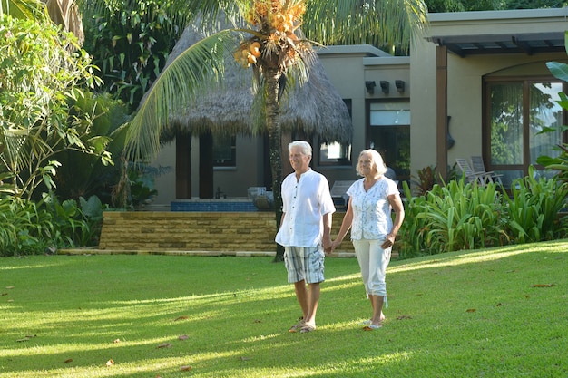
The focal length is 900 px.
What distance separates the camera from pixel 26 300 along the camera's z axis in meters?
11.0

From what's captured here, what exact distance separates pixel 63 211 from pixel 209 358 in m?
12.0

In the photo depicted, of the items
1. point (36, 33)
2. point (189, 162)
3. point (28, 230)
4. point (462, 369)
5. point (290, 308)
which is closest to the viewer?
point (462, 369)

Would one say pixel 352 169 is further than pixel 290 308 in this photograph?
Yes

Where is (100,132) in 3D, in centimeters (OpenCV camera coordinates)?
(-393, -120, 1936)

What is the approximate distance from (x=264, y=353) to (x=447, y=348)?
1.45 meters

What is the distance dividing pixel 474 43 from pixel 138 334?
11.6 metres

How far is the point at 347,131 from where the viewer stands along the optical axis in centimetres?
2234

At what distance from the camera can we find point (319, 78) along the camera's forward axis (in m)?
21.8

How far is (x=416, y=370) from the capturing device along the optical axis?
5.99 metres

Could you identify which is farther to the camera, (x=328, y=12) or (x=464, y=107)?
(x=464, y=107)

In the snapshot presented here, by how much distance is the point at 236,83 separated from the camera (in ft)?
69.4

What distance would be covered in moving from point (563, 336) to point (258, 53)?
27.4 feet

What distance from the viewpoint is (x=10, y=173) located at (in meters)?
16.5

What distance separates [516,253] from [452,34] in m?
8.45

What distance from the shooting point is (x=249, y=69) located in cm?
2061

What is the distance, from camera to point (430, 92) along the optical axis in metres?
20.0

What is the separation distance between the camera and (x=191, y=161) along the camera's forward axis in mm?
25578

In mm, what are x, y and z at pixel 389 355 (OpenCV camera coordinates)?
(755, 1193, 6461)

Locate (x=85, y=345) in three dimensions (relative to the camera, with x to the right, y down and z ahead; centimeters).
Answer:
(-176, 139, 802)

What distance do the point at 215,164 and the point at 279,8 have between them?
472 inches

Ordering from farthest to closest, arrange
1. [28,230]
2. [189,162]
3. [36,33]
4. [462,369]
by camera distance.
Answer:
[189,162], [28,230], [36,33], [462,369]

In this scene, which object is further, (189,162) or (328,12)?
(189,162)
